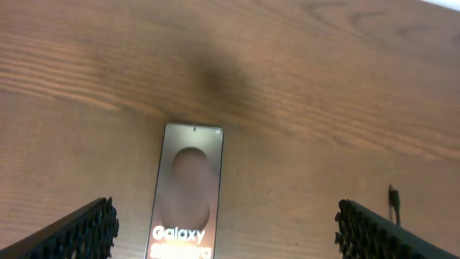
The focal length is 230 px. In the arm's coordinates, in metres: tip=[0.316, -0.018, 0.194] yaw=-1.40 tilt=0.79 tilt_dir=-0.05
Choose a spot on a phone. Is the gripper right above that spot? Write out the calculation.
Phone: pixel (181, 239)
Going straight down, the gripper lands at: (194, 206)
Offset right in the picture ~ -0.013 m
Offset up in the picture ~ -0.036 m
Picture right, in the arm's axes = (cos(yaw), sin(yaw)) = (cos(-1.40), sin(-1.40)) = (0.170, -0.985)
Picture up, in the arm's axes = (-sin(yaw), cos(yaw)) = (0.985, 0.170)
Move = offset right * picture right + offset up * picture up = -0.013 * (0.170, -0.985) + (-0.036) * (0.985, 0.170) = (-0.038, 0.007) m
Target = tip + move = (0.316, -0.018) + (-0.038, 0.007) = (0.278, -0.011) m
Length of the move = sqrt((-0.038)**2 + 0.007**2) = 0.039 m
Lined up (within 0.02 m)? 0.039 >= 0.02, so no
